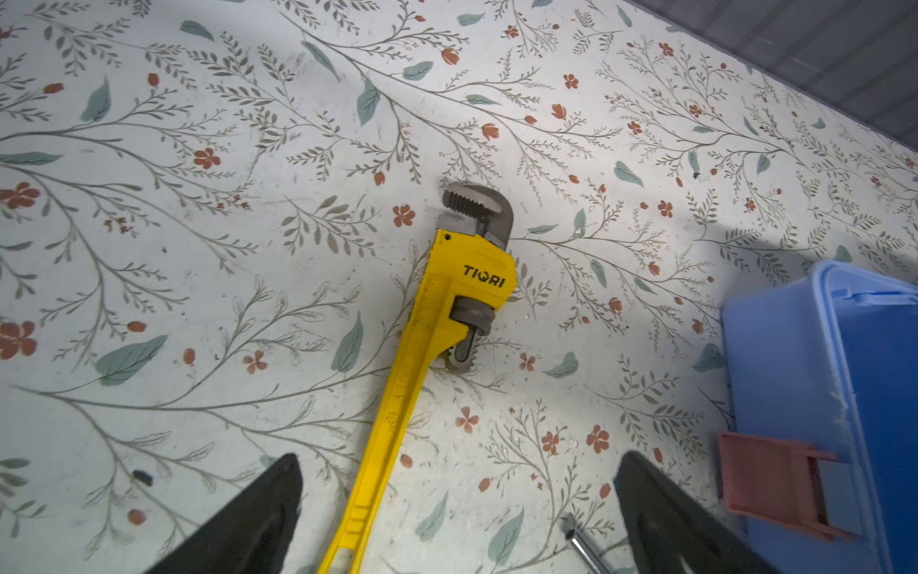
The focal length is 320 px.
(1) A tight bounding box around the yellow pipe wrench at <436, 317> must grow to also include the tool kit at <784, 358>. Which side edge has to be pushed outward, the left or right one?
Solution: right
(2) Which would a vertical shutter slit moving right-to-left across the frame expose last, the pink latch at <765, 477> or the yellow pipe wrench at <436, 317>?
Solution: the yellow pipe wrench
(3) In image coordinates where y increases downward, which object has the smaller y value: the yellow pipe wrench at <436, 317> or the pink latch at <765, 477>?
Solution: the yellow pipe wrench
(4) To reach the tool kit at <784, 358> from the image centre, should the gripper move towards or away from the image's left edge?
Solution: away from
